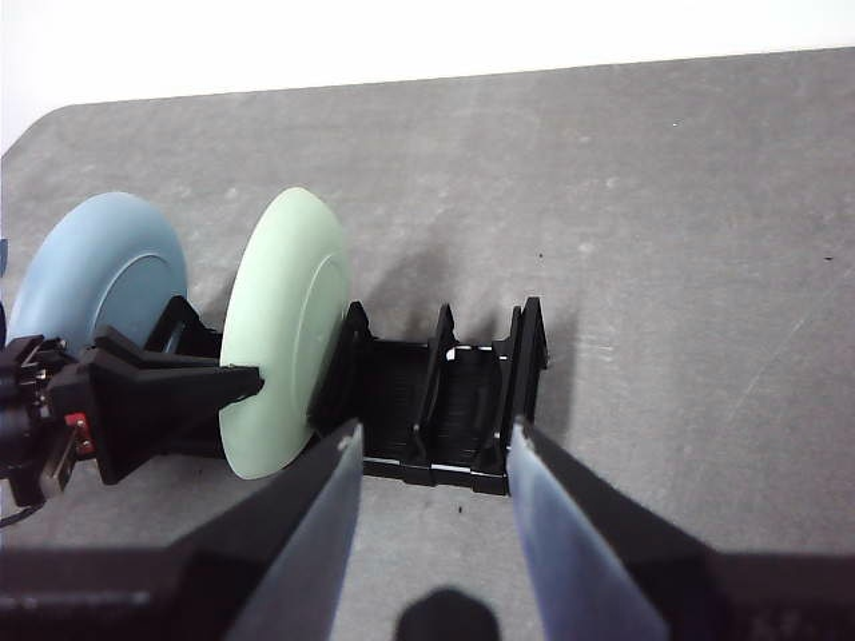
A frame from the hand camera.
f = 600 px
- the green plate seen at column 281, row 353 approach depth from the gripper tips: 0.19 m.
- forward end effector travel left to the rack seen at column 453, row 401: 0.30 m.
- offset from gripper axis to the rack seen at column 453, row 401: 0.01 m right, 0.16 m down.
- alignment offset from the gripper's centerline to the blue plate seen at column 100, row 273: 0.22 m left, 0.04 m down.
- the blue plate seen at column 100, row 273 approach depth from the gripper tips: 0.27 m.
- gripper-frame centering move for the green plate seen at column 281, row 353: 0.09 m left, 0.07 m down.
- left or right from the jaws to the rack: Right.
